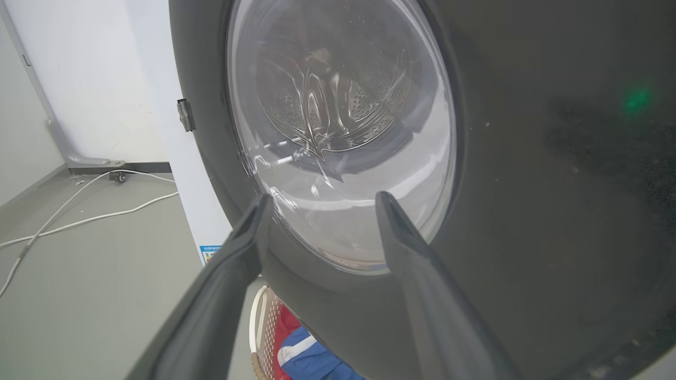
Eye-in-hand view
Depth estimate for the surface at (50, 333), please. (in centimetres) The camera is 52 centimetres from the surface at (50, 333).
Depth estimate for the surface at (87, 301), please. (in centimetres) The camera is 59 centimetres from the surface at (87, 301).
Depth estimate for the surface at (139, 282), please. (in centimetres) The camera is 64 centimetres from the surface at (139, 282).
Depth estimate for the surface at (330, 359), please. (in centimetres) The camera is 43 centimetres from the surface at (330, 359).
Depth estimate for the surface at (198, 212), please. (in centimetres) The camera is 51 centimetres from the surface at (198, 212).
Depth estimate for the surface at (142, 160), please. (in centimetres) The camera is 104 centimetres from the surface at (142, 160).
